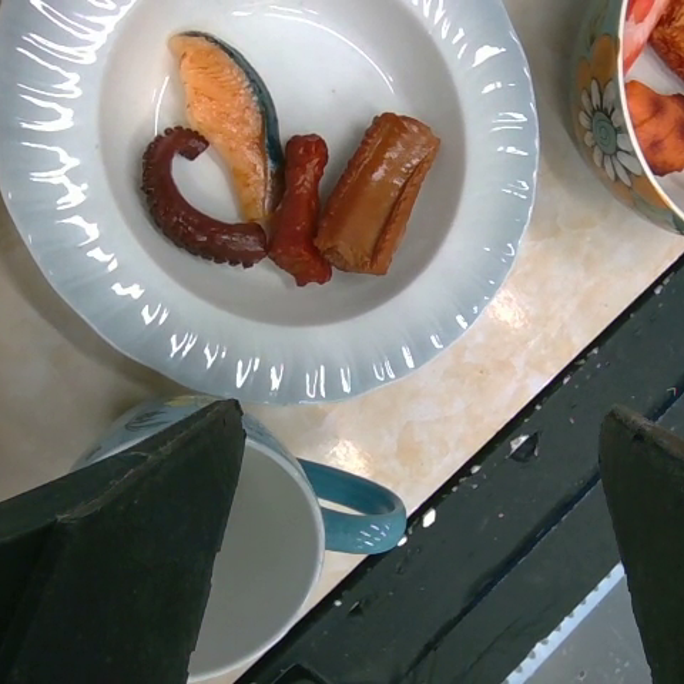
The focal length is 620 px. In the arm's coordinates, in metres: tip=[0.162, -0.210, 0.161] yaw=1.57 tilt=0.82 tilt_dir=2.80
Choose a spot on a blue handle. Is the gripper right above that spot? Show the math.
Blue handle: at (368, 533)
Where the gripper would land: (322, 360)
Gap right in the picture ≈ 0.006 m
Gap up in the picture ≈ -0.056 m
Picture right, in the arm's axes = (cos(yaw), sin(yaw)) = (cos(1.57), sin(1.57)) = (0.001, 1.000)
Picture up, in the arm's axes = (-sin(yaw), cos(yaw)) = (-1.000, 0.001)
Move = gap right × picture right + gap up × picture up = 0.006 × (0.001, 1.000) + (-0.056) × (-1.000, 0.001) = (0.056, 0.006) m
Target = tip + move = (0.162, -0.210) + (0.056, 0.006) = (0.218, -0.204) m
Distance to move = √(0.056² + 0.006²) = 0.056 m
Lined up (within 0.02 m)? 0.056 ≥ 0.02, so no
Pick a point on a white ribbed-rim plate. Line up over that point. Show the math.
White ribbed-rim plate: at (260, 341)
Where the gripper would land: (322, 360)
Gap right in the picture ≈ -0.025 m
Gap up in the picture ≈ 0.009 m
Picture right, in the arm's axes = (cos(yaw), sin(yaw)) = (cos(1.57), sin(1.57)) = (0.001, 1.000)
Picture up, in the arm's axes = (-sin(yaw), cos(yaw)) = (-1.000, 0.001)
Move = gap right × picture right + gap up × picture up = -0.025 × (0.001, 1.000) + 0.009 × (-1.000, 0.001) = (-0.009, -0.025) m
Target = tip + move = (0.162, -0.210) + (-0.009, -0.025) = (0.153, -0.235) m
Distance to move = √((-0.009)² + (-0.025)²) = 0.027 m
Lined up to begin with (within 0.02 m)? 0.027 ≥ 0.02, so no
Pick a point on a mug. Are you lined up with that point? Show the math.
Mug: at (281, 533)
Where the gripper would land: (322, 360)
Gap right in the picture ≈ -0.026 m
Gap up in the picture ≈ -0.048 m
Picture right, in the arm's axes = (cos(yaw), sin(yaw)) = (cos(1.57), sin(1.57)) = (0.001, 1.000)
Picture up, in the arm's axes = (-sin(yaw), cos(yaw)) = (-1.000, 0.001)
Move = gap right × picture right + gap up × picture up = -0.026 × (0.001, 1.000) + (-0.048) × (-1.000, 0.001) = (0.048, -0.026) m
Target = tip + move = (0.162, -0.210) + (0.048, -0.026) = (0.210, -0.236) m
Distance to move = √(0.048² + (-0.026)²) = 0.055 m
Lined up (within 0.02 m)? 0.055 ≥ 0.02, so no
